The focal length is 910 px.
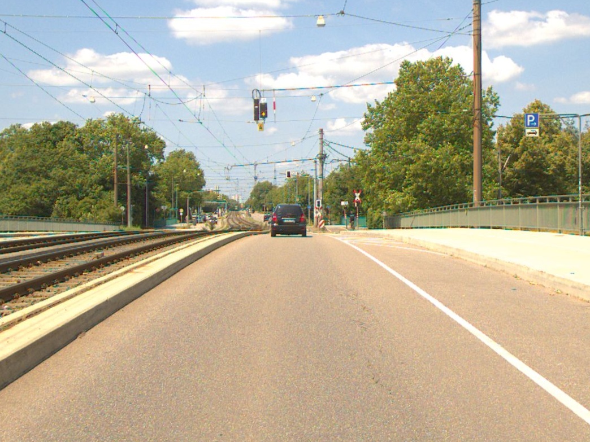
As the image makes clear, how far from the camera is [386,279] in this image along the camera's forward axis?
16575mm

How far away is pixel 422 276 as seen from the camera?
17.1 metres

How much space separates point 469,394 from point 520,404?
0.43 meters

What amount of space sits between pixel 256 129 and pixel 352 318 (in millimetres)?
36326

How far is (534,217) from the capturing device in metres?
33.4

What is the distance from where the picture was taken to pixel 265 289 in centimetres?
1467

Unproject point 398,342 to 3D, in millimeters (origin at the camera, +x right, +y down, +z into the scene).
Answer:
(1040, 1173, 9230)

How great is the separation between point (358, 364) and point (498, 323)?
3.21 m

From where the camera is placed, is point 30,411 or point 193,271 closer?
point 30,411

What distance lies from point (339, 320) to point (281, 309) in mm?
1136

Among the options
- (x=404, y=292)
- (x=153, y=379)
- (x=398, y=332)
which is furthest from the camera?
(x=404, y=292)

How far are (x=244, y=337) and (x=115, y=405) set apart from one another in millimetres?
3264

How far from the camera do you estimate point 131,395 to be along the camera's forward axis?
6.91 m

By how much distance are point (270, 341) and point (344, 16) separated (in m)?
23.8

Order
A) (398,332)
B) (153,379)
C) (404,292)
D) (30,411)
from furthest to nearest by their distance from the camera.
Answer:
(404,292), (398,332), (153,379), (30,411)

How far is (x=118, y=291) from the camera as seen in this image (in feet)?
39.8

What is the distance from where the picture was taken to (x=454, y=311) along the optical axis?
38.5 feet

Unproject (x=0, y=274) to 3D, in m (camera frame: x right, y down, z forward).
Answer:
(-5.03, 0.87, 15.74)

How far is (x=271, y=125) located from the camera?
47239 millimetres

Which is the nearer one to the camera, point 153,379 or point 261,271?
point 153,379

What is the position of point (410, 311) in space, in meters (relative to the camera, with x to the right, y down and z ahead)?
(1.50, 1.12, 11.85)

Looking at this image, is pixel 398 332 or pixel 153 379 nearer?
pixel 153 379

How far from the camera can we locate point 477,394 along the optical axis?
22.7 ft
